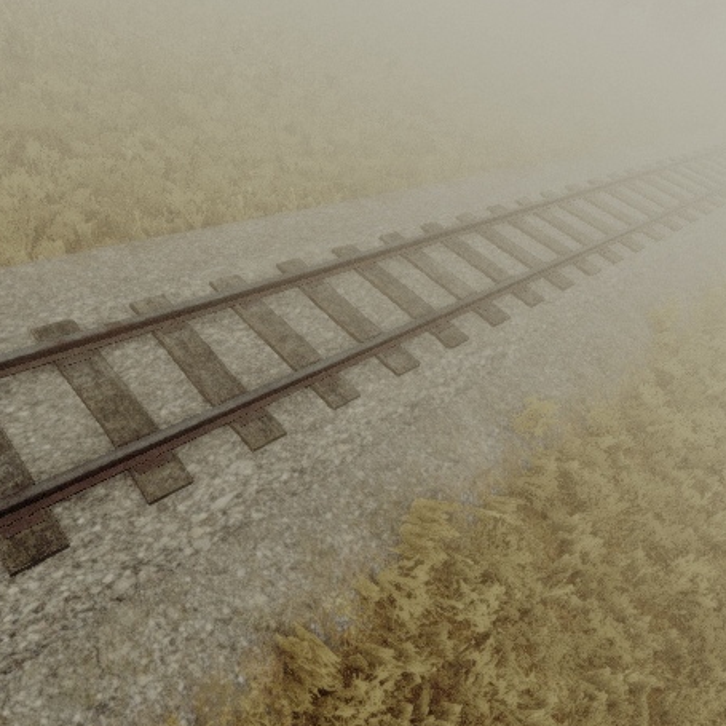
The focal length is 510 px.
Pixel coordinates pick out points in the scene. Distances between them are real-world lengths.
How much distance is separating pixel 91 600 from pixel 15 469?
1.32m

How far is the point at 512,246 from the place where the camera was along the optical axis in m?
9.74

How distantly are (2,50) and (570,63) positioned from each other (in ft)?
84.6

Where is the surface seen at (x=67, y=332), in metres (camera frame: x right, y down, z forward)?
(-3.16, -0.31, 5.33)

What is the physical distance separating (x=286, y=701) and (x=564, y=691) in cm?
270

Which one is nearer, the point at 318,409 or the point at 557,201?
the point at 318,409

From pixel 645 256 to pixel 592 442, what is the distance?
19.8ft

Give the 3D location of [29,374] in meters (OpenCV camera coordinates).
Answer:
(-3.30, 0.13, 4.88)

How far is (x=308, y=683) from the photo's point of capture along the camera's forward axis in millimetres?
3758

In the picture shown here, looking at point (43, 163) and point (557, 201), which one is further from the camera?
point (557, 201)

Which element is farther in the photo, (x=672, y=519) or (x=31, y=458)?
(x=672, y=519)

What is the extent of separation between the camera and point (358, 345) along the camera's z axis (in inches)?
243

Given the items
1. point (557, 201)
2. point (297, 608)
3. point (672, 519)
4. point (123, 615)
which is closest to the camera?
point (123, 615)

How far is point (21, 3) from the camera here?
13.4 m

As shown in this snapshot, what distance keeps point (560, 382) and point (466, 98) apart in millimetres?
13145

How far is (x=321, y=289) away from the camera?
7139mm

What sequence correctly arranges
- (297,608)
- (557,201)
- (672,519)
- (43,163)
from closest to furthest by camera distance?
(297,608) → (672,519) → (43,163) → (557,201)

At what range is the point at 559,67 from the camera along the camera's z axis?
84.4 ft

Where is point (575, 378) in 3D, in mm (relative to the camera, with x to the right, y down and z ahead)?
(3078, 270, 7619)

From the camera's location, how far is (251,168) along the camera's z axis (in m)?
9.91

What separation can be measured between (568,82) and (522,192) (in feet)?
52.3

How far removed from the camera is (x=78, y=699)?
324 centimetres

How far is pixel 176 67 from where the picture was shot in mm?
12892
